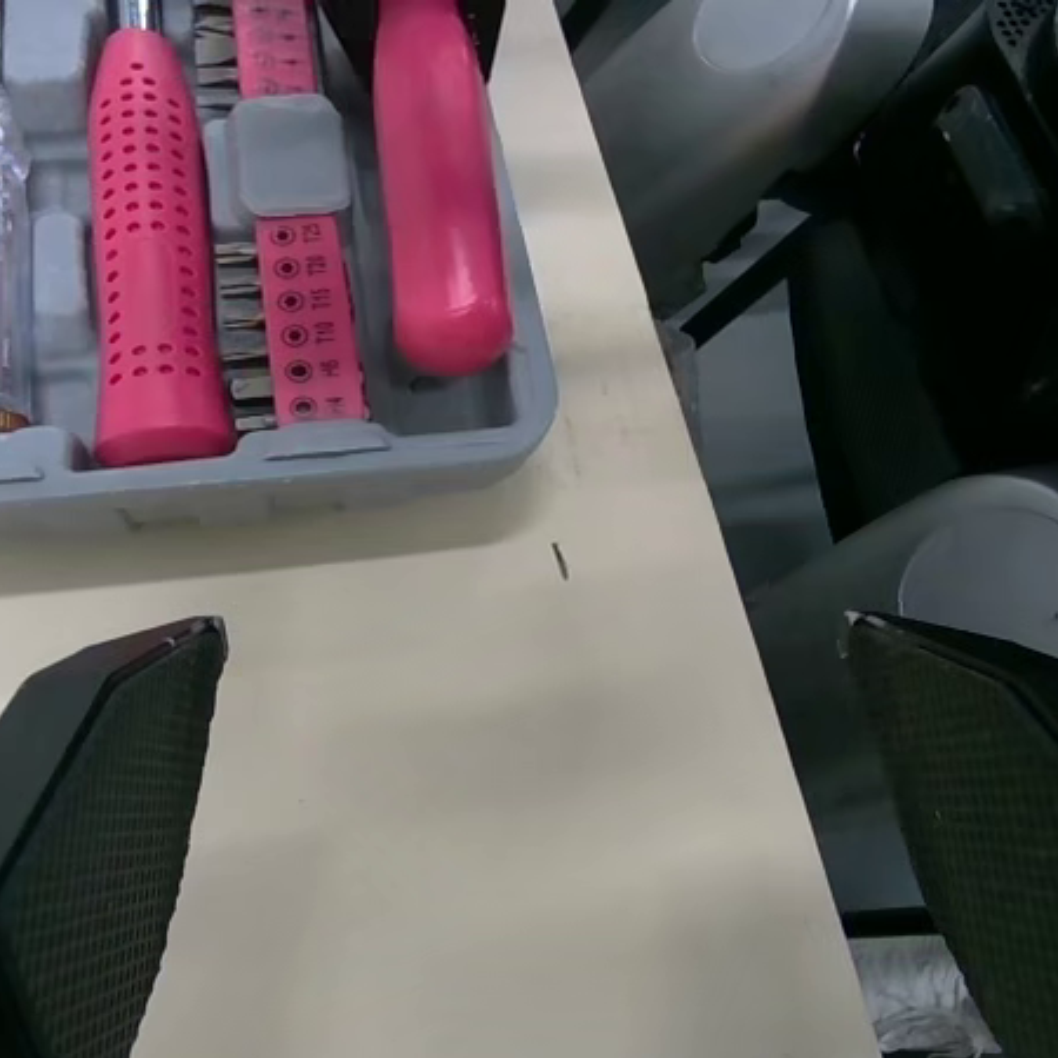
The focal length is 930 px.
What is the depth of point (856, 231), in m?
0.35
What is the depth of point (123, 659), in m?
0.08
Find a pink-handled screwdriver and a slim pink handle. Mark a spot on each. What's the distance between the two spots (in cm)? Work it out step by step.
Pink-handled screwdriver: at (163, 405), depth ≈ 15.3 cm
Slim pink handle: at (454, 327), depth ≈ 14.5 cm
Offset in the image plane ≈ 5.0 cm
Depth offset = 15.3 − 14.5 = 0.8 cm
Distance = √(offset in the image plane² + depth offset²) = √(5.0² + 0.8²) = 5.1 cm
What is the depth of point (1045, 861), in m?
0.07
